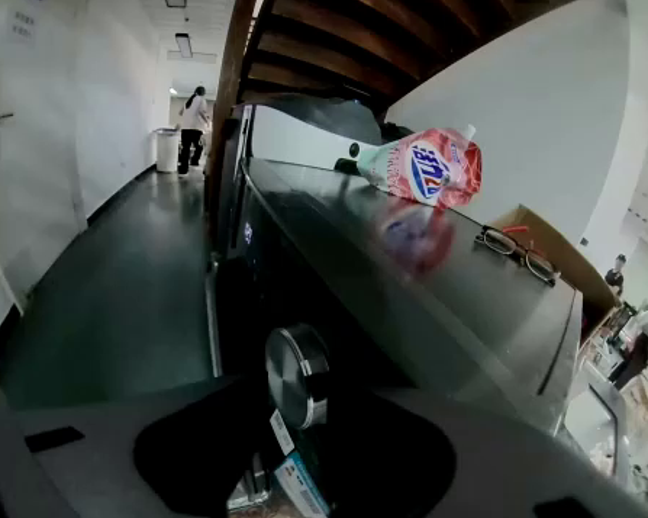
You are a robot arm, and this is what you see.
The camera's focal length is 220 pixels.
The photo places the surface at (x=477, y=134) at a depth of one hundred eighteen centimetres.
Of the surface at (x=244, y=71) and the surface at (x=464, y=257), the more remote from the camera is the surface at (x=244, y=71).
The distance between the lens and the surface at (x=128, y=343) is seventy-five centimetres.
